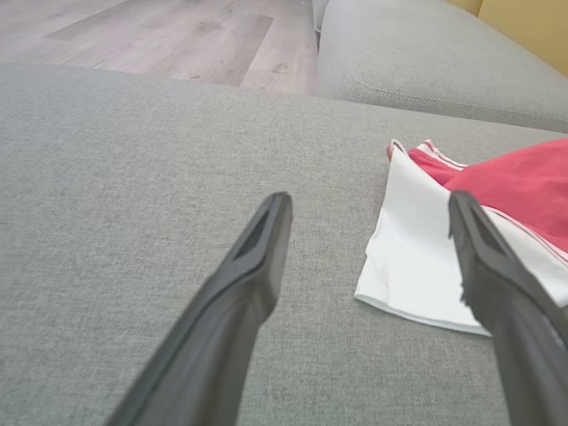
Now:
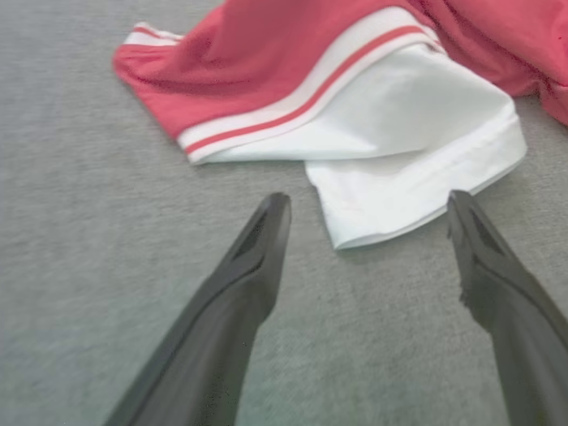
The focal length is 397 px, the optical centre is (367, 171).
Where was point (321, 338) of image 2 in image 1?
[459, 400]
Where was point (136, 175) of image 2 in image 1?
[336, 267]
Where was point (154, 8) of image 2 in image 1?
[334, 154]
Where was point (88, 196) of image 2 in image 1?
[309, 276]
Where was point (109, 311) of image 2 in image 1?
[326, 352]
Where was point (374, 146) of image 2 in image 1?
hidden
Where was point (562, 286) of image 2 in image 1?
out of view
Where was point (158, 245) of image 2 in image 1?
[353, 315]
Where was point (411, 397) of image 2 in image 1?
out of view
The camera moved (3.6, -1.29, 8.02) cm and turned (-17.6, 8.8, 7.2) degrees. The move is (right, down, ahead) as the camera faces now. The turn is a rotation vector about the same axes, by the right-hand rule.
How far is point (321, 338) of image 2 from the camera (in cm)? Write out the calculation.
In image 1: (459, 400)
Lens distortion: small
With the camera's turn undone = (459, 400) rotated by (17.6, -8.8, -7.2) degrees = (407, 247)
Shift in y = 247 - 338 = -91 px
Pixels from centre = 247 - 171 = 76 px
Depth = (focal length * move down - pixels from centre * move ahead) / shift = (397 * (-1.29) - 76 * 8.02) / (-91) = (-512.13 - 609.52) / (-91) = -1121.65 / (-91) = 12.3 cm
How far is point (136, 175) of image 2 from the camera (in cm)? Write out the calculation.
In image 1: (336, 267)
Lens distortion: small
With the camera's turn undone = (336, 267) rotated by (17.6, -8.8, -7.2) degrees = (280, 151)
Shift in x = 280 - 136 = 144 px
Pixels from centre = 280 - 367 = -87 px
Depth = (focal length * move right - pixels from centre * move ahead) / shift = (397 * 3.6 - (-87) * 8.02) / 144 = (1429.2 - (-697.74)) / 144 = 2126.94 / 144 = 14.8 cm
